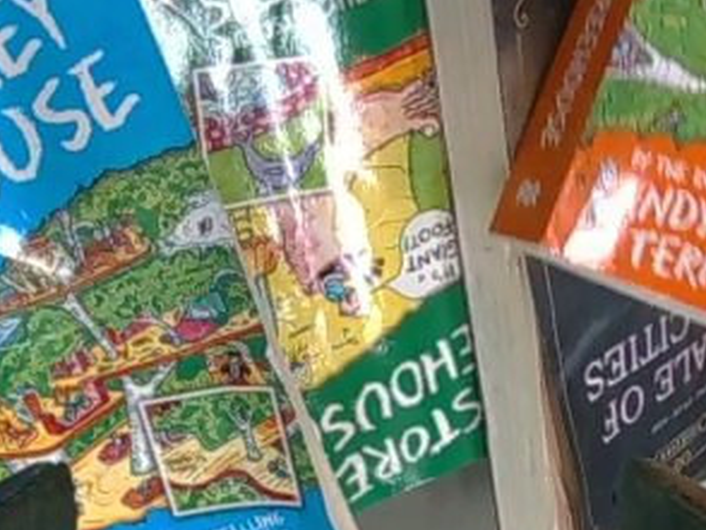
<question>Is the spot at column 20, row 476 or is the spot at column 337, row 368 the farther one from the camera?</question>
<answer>spot at column 337, row 368</answer>
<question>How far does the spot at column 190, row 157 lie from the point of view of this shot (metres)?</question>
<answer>0.223</answer>
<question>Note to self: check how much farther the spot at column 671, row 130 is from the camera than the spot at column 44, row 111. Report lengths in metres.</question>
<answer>0.038</answer>
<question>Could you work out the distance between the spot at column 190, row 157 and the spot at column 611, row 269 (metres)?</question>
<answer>0.115</answer>
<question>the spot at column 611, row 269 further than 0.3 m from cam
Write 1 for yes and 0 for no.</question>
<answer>0</answer>
